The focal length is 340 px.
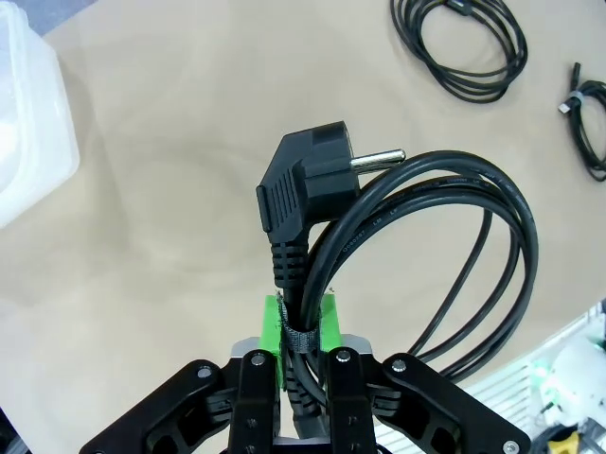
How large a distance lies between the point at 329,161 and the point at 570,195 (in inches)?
16.21

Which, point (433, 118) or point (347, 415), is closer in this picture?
point (347, 415)

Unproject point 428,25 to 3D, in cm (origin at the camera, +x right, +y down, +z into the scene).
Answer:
(14.0, -22.9, 31.2)

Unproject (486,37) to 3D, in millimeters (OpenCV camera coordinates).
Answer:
(217, -230, 316)

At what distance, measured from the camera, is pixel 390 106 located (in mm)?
323

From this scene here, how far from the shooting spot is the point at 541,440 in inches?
22.08

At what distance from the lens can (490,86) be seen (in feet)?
1.03

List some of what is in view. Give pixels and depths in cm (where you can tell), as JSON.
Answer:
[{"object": "black plug", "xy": [303, 180], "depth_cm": 11.9}, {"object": "thick cable", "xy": [445, 246]}]

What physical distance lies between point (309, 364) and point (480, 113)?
13.00 inches

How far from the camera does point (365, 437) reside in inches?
2.87

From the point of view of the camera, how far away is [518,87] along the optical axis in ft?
1.07

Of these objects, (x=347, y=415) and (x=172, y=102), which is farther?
(x=172, y=102)

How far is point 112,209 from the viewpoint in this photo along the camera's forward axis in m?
0.32

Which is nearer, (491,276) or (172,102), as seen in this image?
(172,102)

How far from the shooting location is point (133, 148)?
1.028 ft

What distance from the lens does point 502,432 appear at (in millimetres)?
69

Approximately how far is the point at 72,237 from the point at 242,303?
0.21 m

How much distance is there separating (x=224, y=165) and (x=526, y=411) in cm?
76.1
